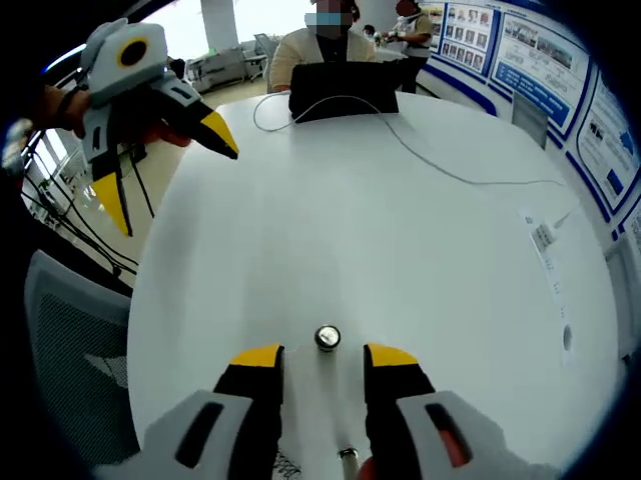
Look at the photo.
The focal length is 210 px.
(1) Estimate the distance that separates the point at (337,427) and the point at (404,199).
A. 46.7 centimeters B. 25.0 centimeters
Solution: B
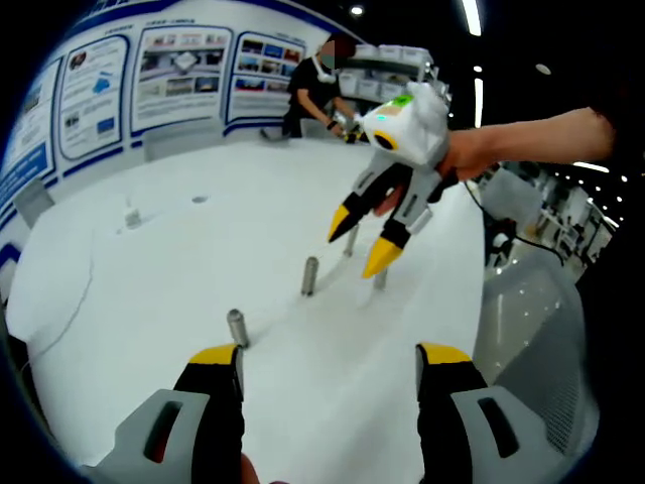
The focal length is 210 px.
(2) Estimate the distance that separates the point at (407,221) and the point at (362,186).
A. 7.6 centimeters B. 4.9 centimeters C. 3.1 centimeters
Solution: A
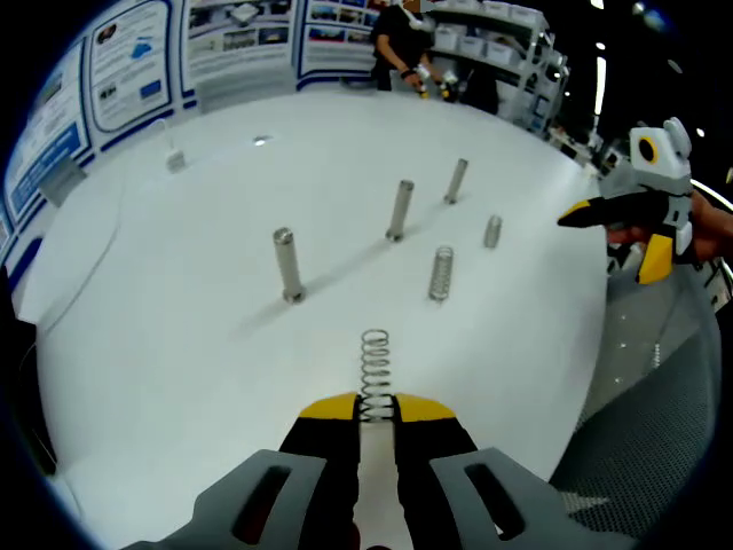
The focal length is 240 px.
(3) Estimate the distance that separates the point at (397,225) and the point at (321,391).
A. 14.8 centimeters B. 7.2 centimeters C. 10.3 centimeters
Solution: A
